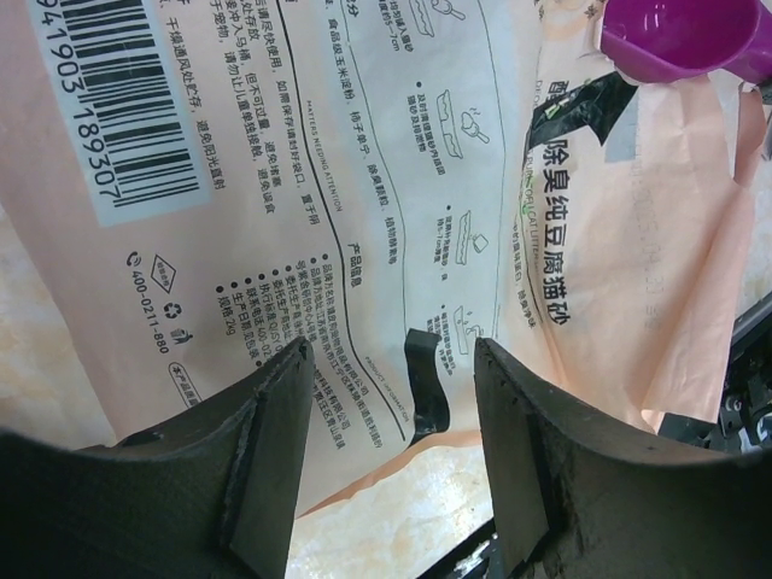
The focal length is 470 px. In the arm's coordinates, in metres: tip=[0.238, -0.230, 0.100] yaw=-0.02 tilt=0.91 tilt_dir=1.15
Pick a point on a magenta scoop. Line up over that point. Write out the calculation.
Magenta scoop: at (658, 41)
Spot straight below the gripper: (359, 337)
Error right in the image ≈ 0.147 m
Error up in the image ≈ 0.132 m
Image right, in the arm's axes = (cos(yaw), sin(yaw)) = (cos(-0.02), sin(-0.02)) = (1.000, -0.020)
Image up, in the arm's axes = (-sin(yaw), cos(yaw)) = (0.020, 1.000)
Move = error right * image right + error up * image up = 0.147 * (1.000, -0.020) + 0.132 * (0.020, 1.000) = (0.150, 0.129) m
Goal = tip + move = (0.238, -0.230) + (0.150, 0.129) = (0.388, -0.101) m
Length of the move = sqrt(0.150^2 + 0.129^2) = 0.198 m
Already lined up (within 0.02 m)? 0.198 >= 0.02, so no
